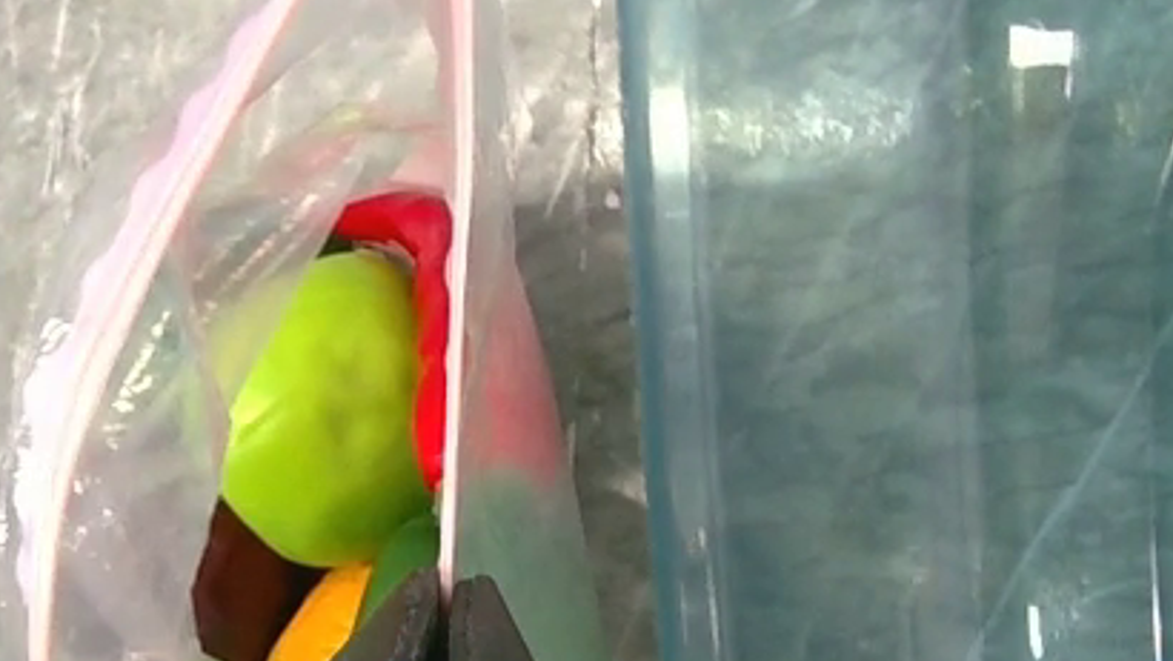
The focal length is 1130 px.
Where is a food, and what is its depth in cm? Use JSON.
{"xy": [321, 470], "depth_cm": 27.4}
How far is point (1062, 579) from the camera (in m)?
0.252
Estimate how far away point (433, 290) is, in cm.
27.3
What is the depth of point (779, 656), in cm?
29.9
